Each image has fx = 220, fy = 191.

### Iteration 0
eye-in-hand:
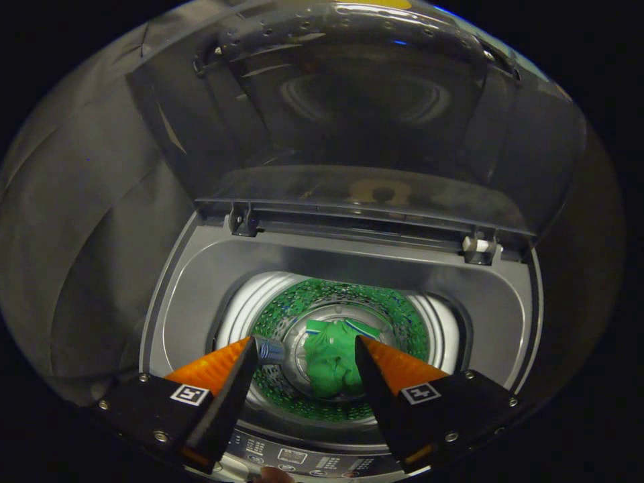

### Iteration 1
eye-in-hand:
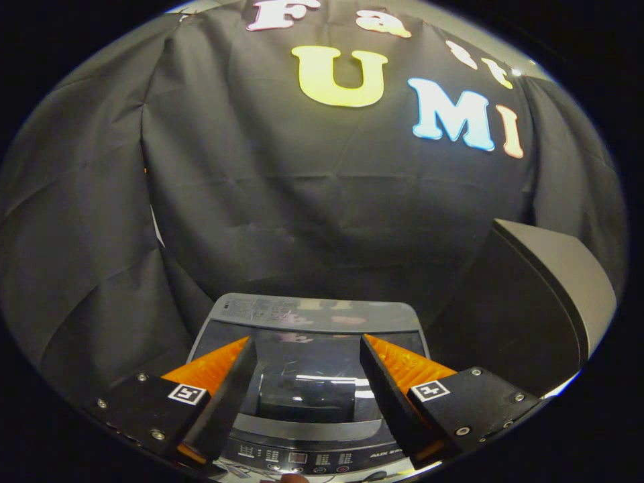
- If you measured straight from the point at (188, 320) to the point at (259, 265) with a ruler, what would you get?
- 38.5 centimeters
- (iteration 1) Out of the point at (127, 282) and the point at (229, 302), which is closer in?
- The point at (229, 302)
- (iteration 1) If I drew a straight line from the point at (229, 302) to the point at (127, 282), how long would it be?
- 40.6 centimeters
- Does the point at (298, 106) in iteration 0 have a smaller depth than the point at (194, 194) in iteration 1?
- Yes
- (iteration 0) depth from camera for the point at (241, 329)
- 22.4 centimeters
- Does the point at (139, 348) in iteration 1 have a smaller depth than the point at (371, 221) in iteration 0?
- No
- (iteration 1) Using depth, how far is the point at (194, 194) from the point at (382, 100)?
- 69.3 centimeters
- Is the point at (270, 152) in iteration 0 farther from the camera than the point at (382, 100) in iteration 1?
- No
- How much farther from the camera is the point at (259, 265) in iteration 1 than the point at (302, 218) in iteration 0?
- 52.0 centimeters
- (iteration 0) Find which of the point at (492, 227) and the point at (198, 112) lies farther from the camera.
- The point at (492, 227)
